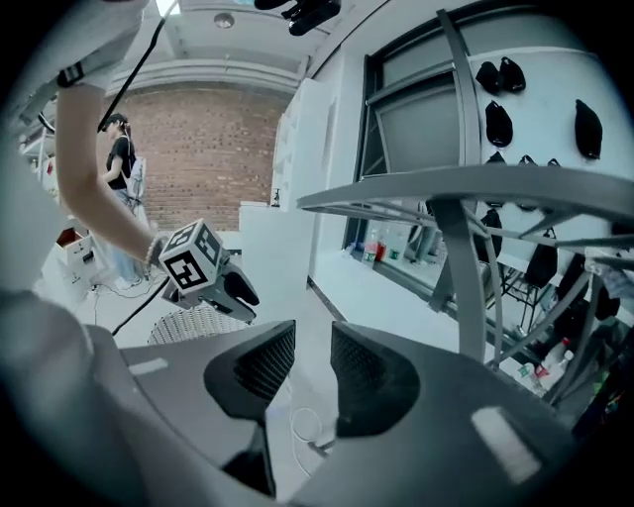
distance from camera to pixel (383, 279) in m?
0.999

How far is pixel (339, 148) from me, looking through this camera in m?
1.115

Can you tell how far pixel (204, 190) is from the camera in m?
1.688

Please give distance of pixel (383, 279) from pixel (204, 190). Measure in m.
2.299

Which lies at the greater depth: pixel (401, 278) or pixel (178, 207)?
pixel (178, 207)

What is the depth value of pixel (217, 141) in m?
1.546

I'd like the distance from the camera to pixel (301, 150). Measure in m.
1.024

